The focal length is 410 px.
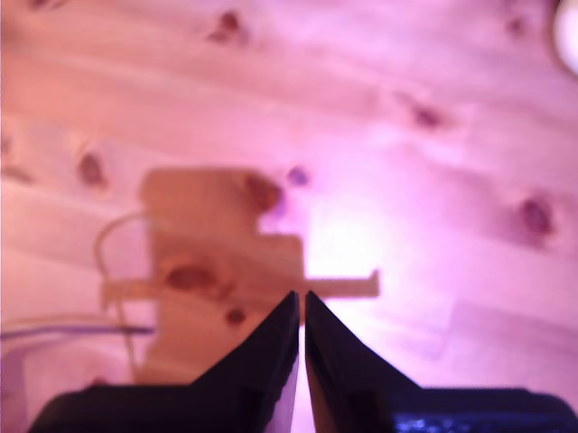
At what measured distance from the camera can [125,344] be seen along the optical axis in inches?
11.42

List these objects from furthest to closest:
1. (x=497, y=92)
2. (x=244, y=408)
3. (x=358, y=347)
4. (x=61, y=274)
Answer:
(x=497, y=92)
(x=61, y=274)
(x=358, y=347)
(x=244, y=408)

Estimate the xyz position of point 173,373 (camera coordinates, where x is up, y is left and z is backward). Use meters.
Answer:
(-0.109, 0.085, -0.289)

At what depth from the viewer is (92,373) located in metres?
0.29

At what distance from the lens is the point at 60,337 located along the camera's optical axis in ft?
0.95

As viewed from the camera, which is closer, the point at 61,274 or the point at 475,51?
the point at 61,274

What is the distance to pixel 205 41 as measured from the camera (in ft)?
1.03

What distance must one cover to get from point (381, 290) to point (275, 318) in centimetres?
20.3

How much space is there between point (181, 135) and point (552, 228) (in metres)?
0.29

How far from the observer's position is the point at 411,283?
300 mm

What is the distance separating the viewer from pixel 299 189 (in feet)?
1.00

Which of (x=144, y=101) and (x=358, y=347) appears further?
(x=144, y=101)

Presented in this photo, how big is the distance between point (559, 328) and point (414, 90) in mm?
206

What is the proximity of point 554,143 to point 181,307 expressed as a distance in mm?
305

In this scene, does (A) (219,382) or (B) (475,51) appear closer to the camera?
(A) (219,382)

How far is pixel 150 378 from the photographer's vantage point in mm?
288

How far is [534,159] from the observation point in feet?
1.02

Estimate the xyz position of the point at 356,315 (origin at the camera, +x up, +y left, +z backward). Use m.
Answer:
(-0.070, -0.044, -0.297)

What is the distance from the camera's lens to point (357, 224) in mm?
303

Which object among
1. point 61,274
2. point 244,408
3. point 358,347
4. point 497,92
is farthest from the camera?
point 497,92

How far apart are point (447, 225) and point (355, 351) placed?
0.24 metres

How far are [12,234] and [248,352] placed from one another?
283mm

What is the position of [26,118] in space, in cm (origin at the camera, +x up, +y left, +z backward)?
(7.5, 20.0, -30.5)
